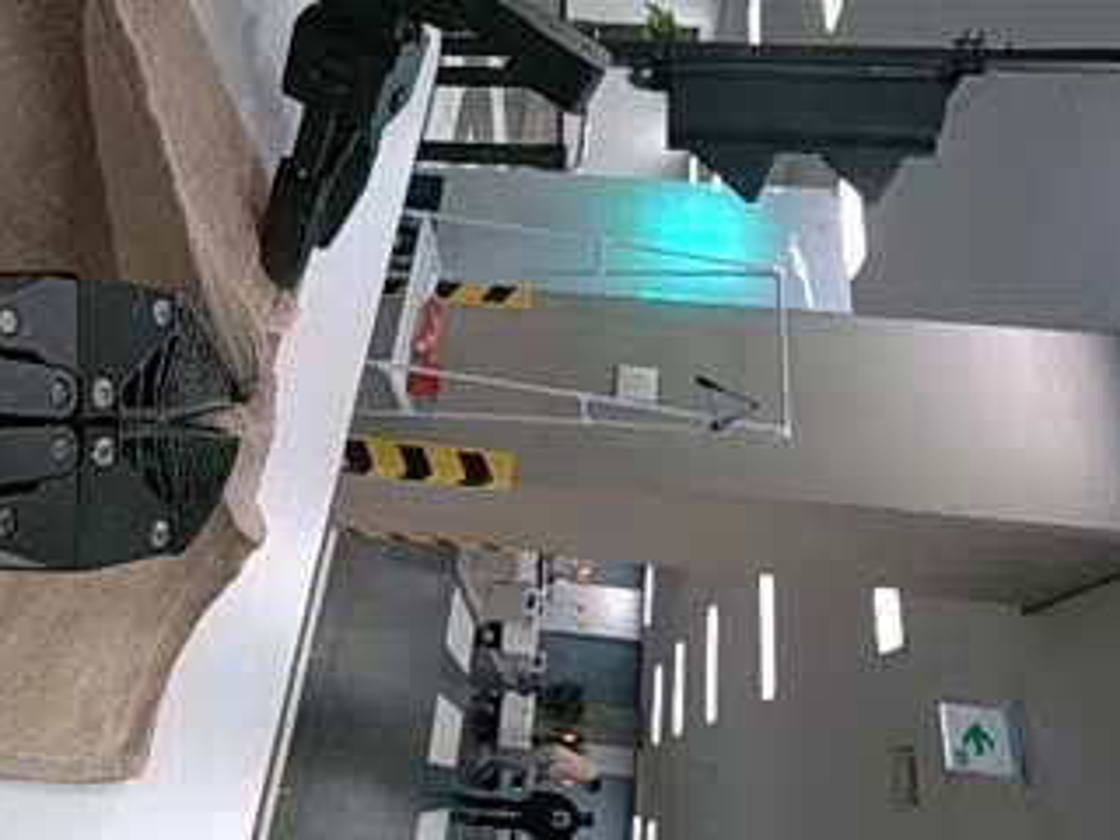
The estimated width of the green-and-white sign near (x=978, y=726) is 0.24 m.
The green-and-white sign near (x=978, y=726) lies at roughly 2.73 m from the camera.
